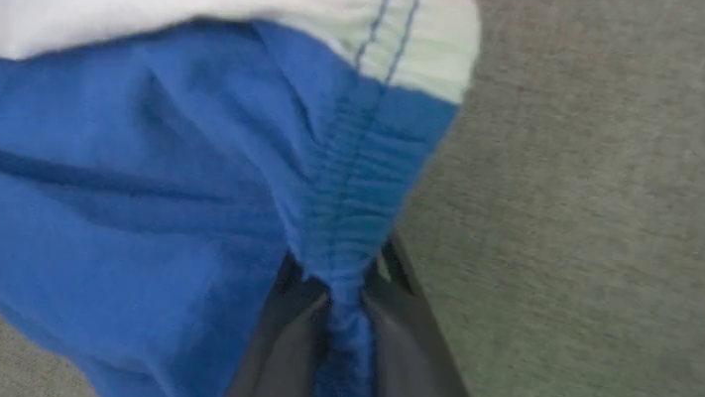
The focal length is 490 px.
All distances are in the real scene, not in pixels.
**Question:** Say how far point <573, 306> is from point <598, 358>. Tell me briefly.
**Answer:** The 3D distance between point <573, 306> and point <598, 358> comes to 0.5 inches.

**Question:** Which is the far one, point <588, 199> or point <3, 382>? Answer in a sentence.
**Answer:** Ranking point <588, 199> and point <3, 382> by depth, the farther comes out as point <3, 382>.

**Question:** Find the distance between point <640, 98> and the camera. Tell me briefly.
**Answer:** The camera sees point <640, 98> at a depth of 4.7 inches.

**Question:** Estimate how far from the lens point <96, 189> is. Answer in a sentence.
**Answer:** From the viewpoint of this photo, point <96, 189> is 5.1 inches away.

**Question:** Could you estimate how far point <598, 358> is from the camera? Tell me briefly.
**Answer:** Point <598, 358> appears at a camera distance of 4.8 inches.

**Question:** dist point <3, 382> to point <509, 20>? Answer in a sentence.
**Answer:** The direct distance between point <3, 382> and point <509, 20> works out to 7.9 inches.

